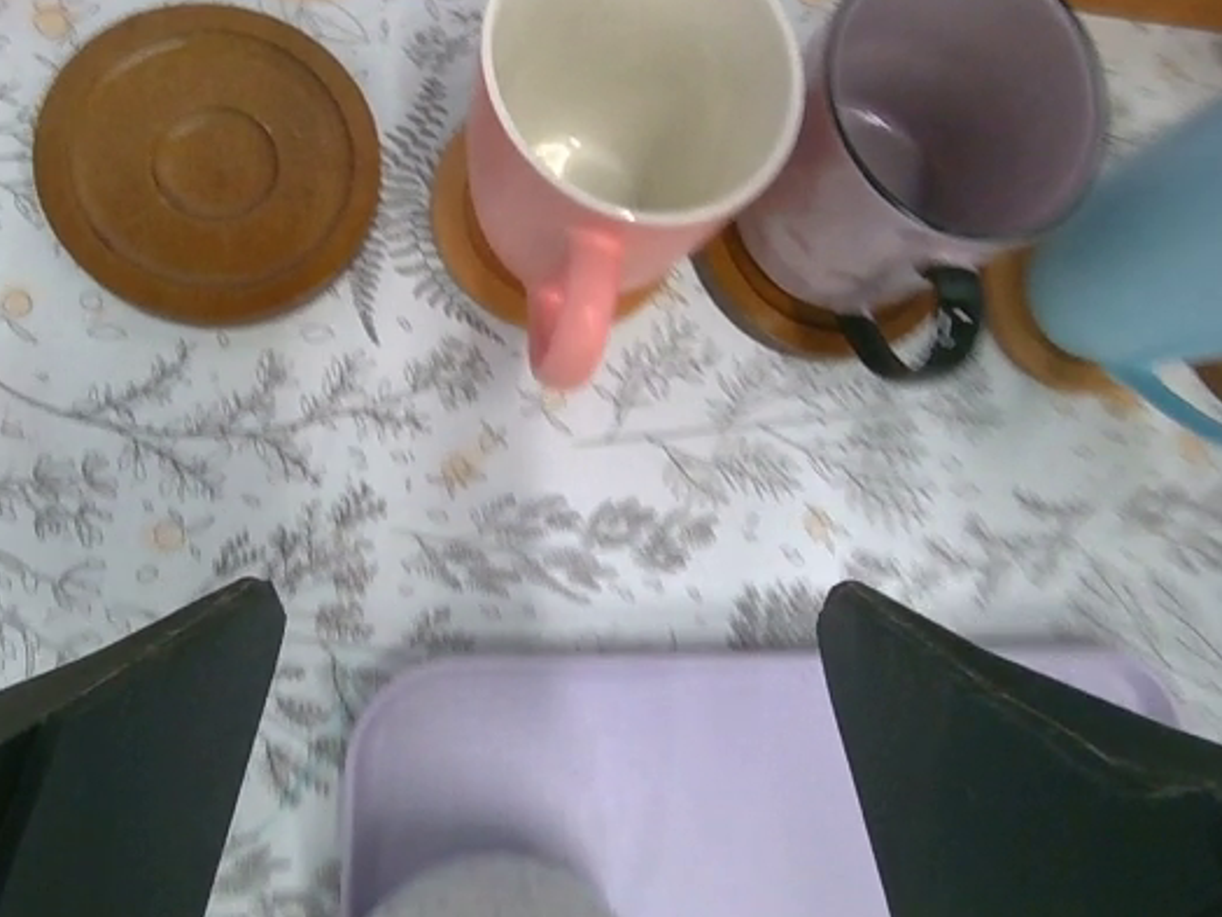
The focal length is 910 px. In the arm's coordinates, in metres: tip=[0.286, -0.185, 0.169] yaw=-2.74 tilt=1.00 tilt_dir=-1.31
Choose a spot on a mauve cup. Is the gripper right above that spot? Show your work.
Mauve cup: at (950, 141)
Where the gripper would land: (457, 594)
Error right in the image: about 0.168 m
Error up in the image: about 0.158 m
Image right, in the arm's axes = (cos(yaw), sin(yaw)) = (cos(-2.74), sin(-2.74)) = (-0.920, -0.391)
Image up, in the arm's axes = (-sin(yaw), cos(yaw)) = (0.391, -0.920)
Move = error right * image right + error up * image up = 0.168 * (-0.920, -0.391) + 0.158 * (0.391, -0.920) = (-0.093, -0.211) m
New position = tip + move = (0.286, -0.185) + (-0.093, -0.211) = (0.193, -0.396) m
Distance to move = sqrt((-0.093)^2 + (-0.211)^2) = 0.231 m
Lined up (within 0.02 m)? 0.231 >= 0.02, so no
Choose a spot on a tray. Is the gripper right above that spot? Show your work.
Tray: at (682, 778)
Where the gripper would land: (457, 594)
Error right in the image: about 0.077 m
Error up in the image: about -0.063 m
Image right, in the arm's axes = (cos(yaw), sin(yaw)) = (cos(-2.74), sin(-2.74)) = (-0.920, -0.391)
Image up, in the arm's axes = (-sin(yaw), cos(yaw)) = (0.391, -0.920)
Move = error right * image right + error up * image up = 0.077 * (-0.920, -0.391) + (-0.063) * (0.391, -0.920) = (-0.095, 0.028) m
New position = tip + move = (0.286, -0.185) + (-0.095, 0.028) = (0.191, -0.157) m
Distance to move = sqrt((-0.095)^2 + 0.028^2) = 0.099 m
Lined up (within 0.02 m)? 0.099 >= 0.02, so no
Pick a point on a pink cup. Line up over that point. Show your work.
Pink cup: at (635, 117)
Where the gripper would land: (457, 594)
Error right in the image: about 0.052 m
Error up in the image: about 0.154 m
Image right, in the arm's axes = (cos(yaw), sin(yaw)) = (cos(-2.74), sin(-2.74)) = (-0.920, -0.391)
Image up, in the arm's axes = (-sin(yaw), cos(yaw)) = (0.391, -0.920)
Move = error right * image right + error up * image up = 0.052 * (-0.920, -0.391) + 0.154 * (0.391, -0.920) = (0.012, -0.162) m
New position = tip + move = (0.286, -0.185) + (0.012, -0.162) = (0.298, -0.347) m
Distance to move = sqrt(0.012^2 + (-0.162)^2) = 0.162 m
Lined up before the move (within 0.02 m)? 0.162 >= 0.02, so no
